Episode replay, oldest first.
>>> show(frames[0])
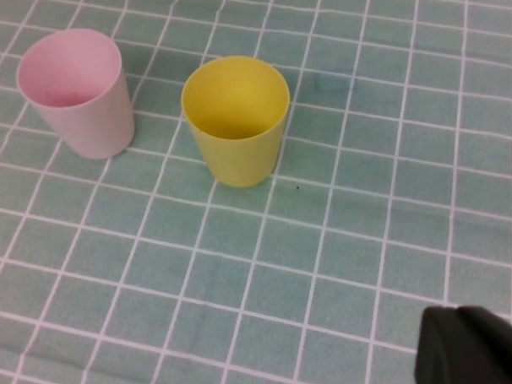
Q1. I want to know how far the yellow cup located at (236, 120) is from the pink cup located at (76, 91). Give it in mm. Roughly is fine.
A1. 139 mm

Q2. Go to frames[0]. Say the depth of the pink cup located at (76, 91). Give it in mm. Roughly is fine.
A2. 439 mm

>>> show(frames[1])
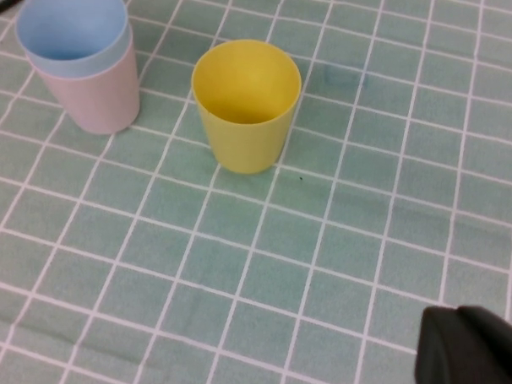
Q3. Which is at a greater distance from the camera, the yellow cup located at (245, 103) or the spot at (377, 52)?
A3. the spot at (377, 52)

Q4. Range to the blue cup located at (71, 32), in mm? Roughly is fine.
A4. 403 mm

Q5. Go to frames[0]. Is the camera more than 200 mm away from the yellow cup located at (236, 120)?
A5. yep

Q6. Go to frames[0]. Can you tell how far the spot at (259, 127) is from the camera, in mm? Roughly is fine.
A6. 438 mm

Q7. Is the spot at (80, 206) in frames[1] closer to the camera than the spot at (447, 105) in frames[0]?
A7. yep

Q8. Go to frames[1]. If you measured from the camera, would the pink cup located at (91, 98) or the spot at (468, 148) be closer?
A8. the pink cup located at (91, 98)

